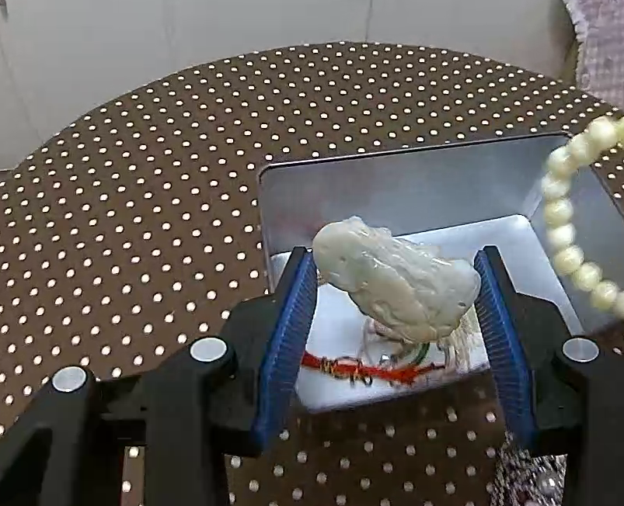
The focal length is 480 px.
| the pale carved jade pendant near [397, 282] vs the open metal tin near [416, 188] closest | The pale carved jade pendant |
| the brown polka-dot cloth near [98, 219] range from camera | 0.240 m |
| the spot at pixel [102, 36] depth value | 0.766 m |
